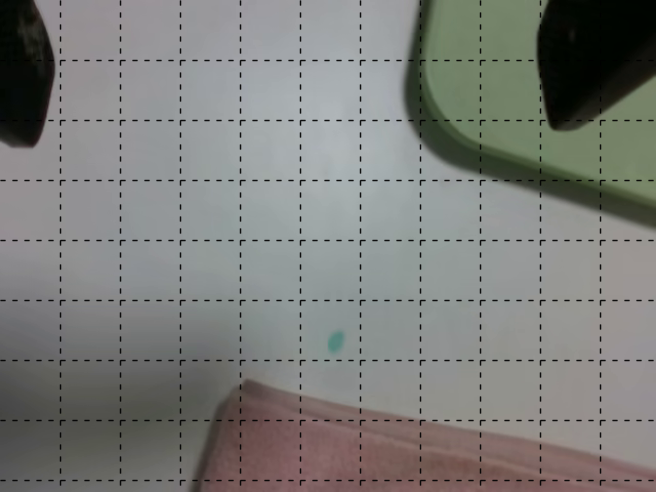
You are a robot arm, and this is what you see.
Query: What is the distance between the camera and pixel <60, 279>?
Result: About 22.3 centimeters
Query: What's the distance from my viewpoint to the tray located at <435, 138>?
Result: About 28.5 centimeters
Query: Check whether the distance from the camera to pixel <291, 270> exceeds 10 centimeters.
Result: Yes
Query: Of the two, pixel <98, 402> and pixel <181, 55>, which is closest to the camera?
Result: Pixel <98, 402>
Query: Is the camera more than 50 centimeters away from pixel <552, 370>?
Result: No
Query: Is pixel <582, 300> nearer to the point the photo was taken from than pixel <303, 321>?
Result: No
